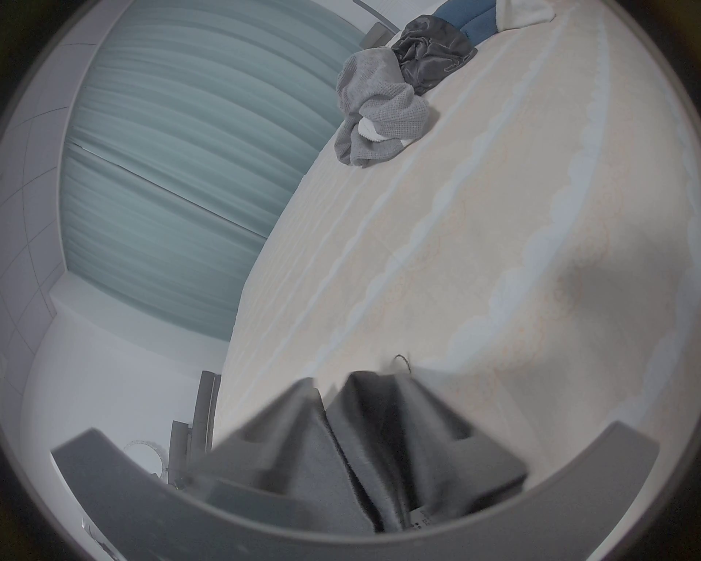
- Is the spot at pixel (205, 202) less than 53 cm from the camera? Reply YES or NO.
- NO
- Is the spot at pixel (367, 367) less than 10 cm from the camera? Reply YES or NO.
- NO
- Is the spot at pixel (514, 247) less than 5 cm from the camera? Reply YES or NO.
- NO
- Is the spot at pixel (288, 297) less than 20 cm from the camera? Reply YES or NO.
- NO
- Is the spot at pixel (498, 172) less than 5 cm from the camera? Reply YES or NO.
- NO
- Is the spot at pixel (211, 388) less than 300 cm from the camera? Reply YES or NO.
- YES
